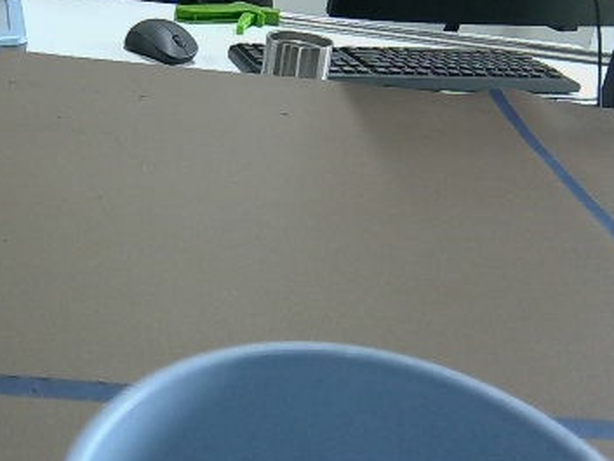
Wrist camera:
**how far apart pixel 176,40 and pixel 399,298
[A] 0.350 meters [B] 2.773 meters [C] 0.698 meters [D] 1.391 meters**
[C] 0.698 meters

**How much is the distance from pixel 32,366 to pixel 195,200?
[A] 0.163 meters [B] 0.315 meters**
[A] 0.163 meters

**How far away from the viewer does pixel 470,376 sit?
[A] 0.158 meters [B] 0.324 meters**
[B] 0.324 meters

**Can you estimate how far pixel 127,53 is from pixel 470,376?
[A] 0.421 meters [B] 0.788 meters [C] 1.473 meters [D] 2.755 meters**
[B] 0.788 meters

